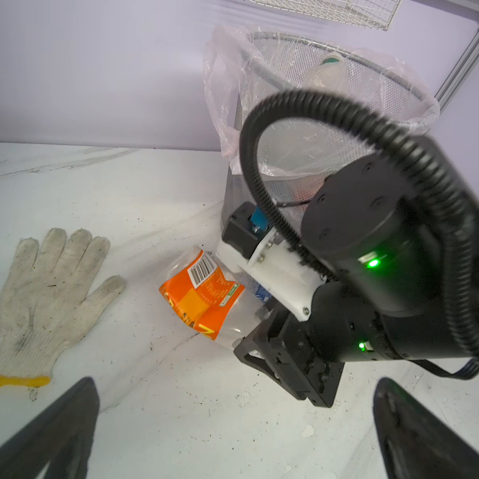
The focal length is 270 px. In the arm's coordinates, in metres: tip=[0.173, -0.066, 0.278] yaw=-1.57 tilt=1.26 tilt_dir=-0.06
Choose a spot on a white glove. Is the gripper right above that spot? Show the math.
White glove: at (47, 314)
Going straight down, the gripper lands: below the image
Gap right in the image ≈ -0.193 m
Gap up in the image ≈ 0.154 m
Image right, in the arm's axes = (cos(yaw), sin(yaw)) = (cos(-1.57), sin(-1.57)) = (0.001, -1.000)
Image up, in the arm's axes = (-sin(yaw), cos(yaw)) = (1.000, 0.001)
Move = gap right · image right + gap up · image up = -0.193 · (0.001, -1.000) + 0.154 · (1.000, 0.001) = (0.154, 0.193) m
New position = tip + move = (0.173, -0.066) + (0.154, 0.193) = (0.327, 0.127) m
Distance to move = √(0.154² + 0.193²) = 0.247 m
Lined up (within 0.02 m)? 0.247 ≥ 0.02, so no
